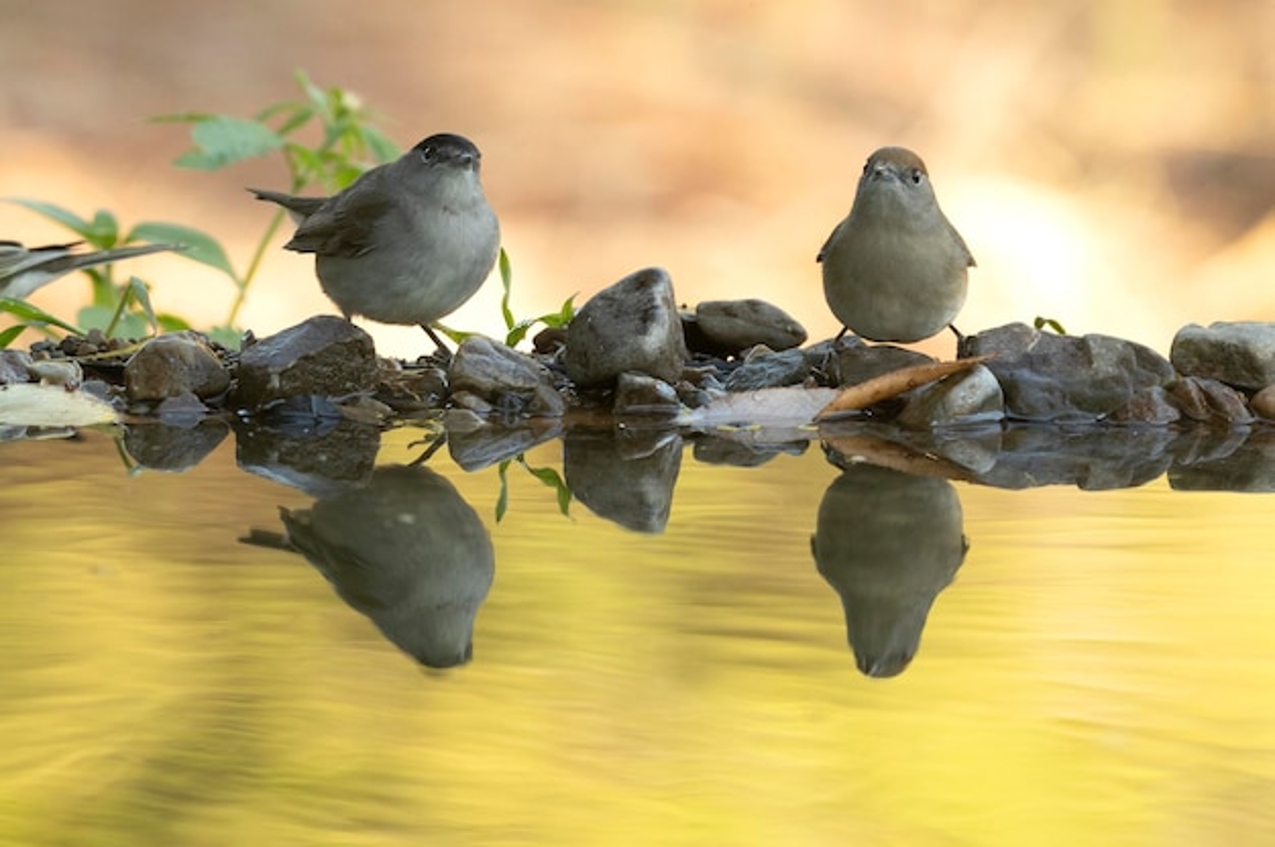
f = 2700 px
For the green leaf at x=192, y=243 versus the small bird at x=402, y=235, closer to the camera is the small bird.
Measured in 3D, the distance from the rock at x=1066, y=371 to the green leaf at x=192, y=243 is 44 cm.
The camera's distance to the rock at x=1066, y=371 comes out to 112 cm.
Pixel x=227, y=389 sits 114 cm from the camera.
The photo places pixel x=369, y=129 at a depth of 136 cm.
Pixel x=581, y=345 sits 114 cm from the camera.
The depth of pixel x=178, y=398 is 113 cm.
